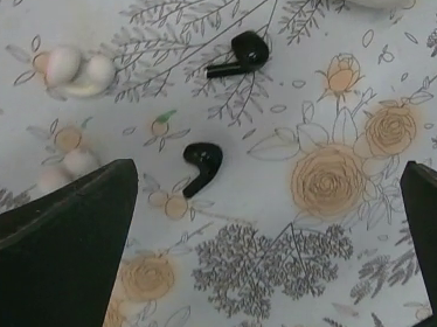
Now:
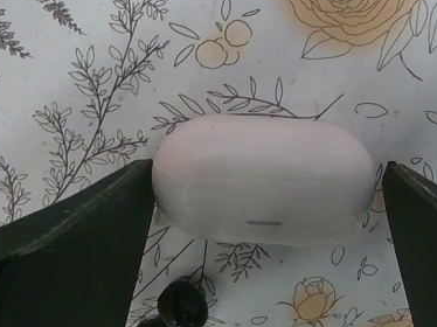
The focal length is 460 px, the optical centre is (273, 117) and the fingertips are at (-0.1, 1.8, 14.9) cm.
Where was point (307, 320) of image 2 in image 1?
[334, 92]
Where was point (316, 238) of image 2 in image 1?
[369, 5]
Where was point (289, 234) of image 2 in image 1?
out of view
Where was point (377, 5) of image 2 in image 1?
out of view
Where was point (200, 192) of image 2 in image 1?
out of view
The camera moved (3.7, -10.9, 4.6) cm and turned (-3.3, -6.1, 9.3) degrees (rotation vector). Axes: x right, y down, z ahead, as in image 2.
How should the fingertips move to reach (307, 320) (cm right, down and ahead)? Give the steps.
Match in image 1: (334, 92)
Lens distortion: small
With the camera's turn undone = (334, 92) rotated by (3.3, 6.1, -9.3) degrees = (378, 51)
Shift in y = 51 − 320 = -269 px
Pixels from centre = 51 − 117 = -66 px
Depth = (focal length × move down − pixels from centre × move ahead) ÷ shift = (460 × (-10.9) − (-66) × 4.6) ÷ (-269) = (-5014 − (-303.6)) ÷ (-269) = -4710.4 ÷ (-269) = 17.5 cm
Right of the camera = (x − centre x) × depth ÷ focal length = (307 − 273) × 17.5 ÷ 460 = 1.3 cm
Down from the camera = (y − centre y) × depth ÷ focal length = (320 − 117) × 17.5 ÷ 460 = 7.7 cm
From the fingertips = (right, down, depth) − fingertips = (1.3, 7.7, 17.5) − (-0.1, 1.8, 14.9) = (1.4, 5.9, 2.6) cm
Between the fingers? no
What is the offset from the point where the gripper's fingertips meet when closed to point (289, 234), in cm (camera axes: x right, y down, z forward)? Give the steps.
Match in image 1: out of view, so can't triangulate
Estimated depth ≈ 13.7 cm
Right of the camera = (x − centre x) × depth ÷ focal length = (289 − 273) × 13.7 ÷ 460 = 0.5 cm
Down from the camera = (y − centre y) × depth ÷ focal length = (234 − 117) × 13.7 ÷ 460 = 3.5 cm
From the fingertips = (right, down, depth) − fingertips = (0.5, 3.5, 13.7) − (-0.1, 1.8, 14.9) = (0.6, 1.7, -1.2) cm
Between the fingers? yes
